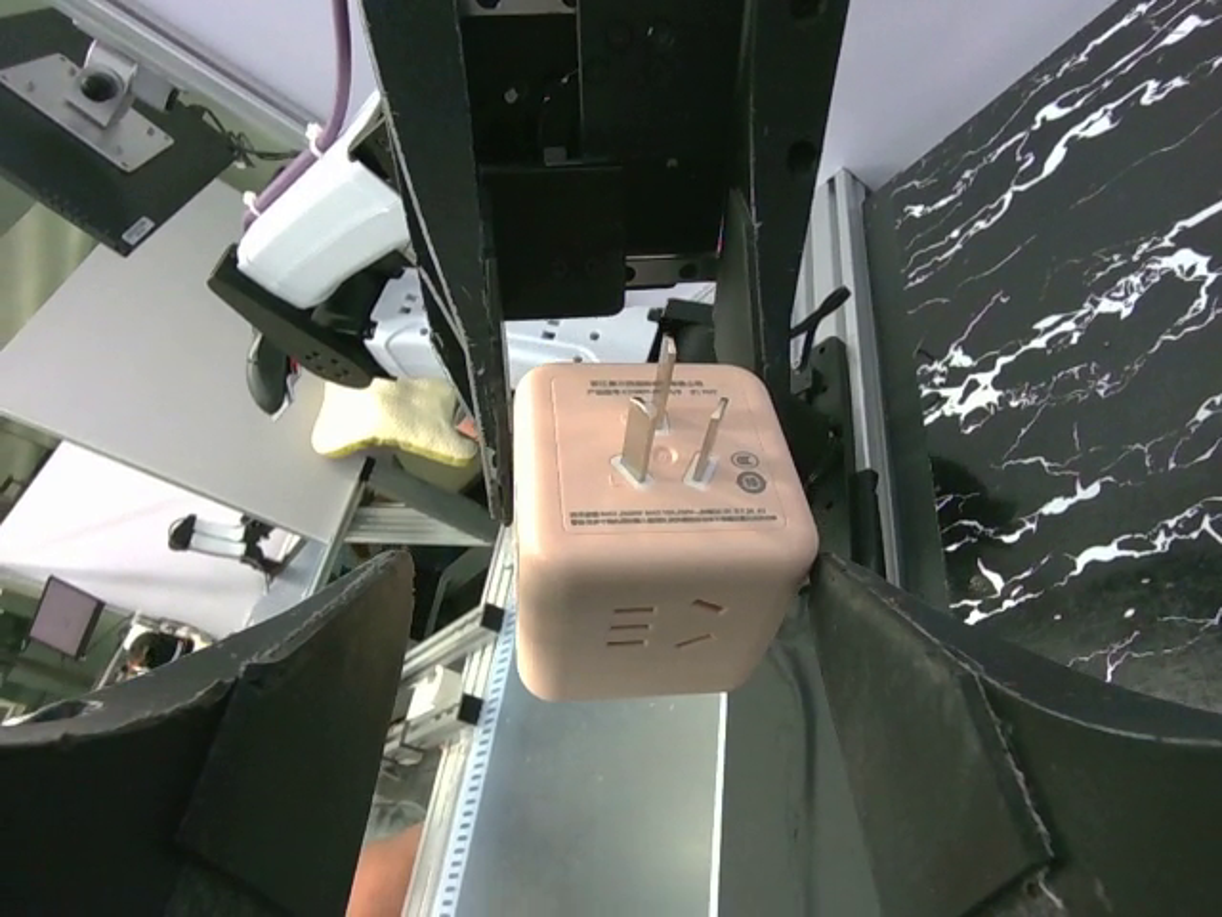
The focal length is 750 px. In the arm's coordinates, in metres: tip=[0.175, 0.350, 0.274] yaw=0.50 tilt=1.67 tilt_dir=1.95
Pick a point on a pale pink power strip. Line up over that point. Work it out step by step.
Pale pink power strip: at (669, 539)
Spot straight below the gripper: (1202, 881)
Gap right in the picture ≈ 0.019 m (as if seen from straight overhead; perspective puts the point's pixel left of the landing spot)
Gap up in the picture ≈ -0.009 m (as if seen from straight overhead; perspective puts the point's pixel above the landing spot)
Picture right, in the arm's axes = (cos(yaw), sin(yaw)) = (cos(0.50), sin(0.50)) = (0.878, 0.479)
Picture up, in the arm's axes = (-sin(yaw), cos(yaw)) = (-0.479, 0.878)
Move = gap right × picture right + gap up × picture up = 0.019 × (0.878, 0.479) + (-0.009) × (-0.479, 0.878) = (0.021, 0.001) m
New position = tip + move = (0.175, 0.350) + (0.021, 0.001) = (0.196, 0.351) m
Length of the move = √(0.021² + 0.001²) = 0.021 m
Lined up to begin with (within 0.02 m)? 0.021 ≥ 0.02, so no
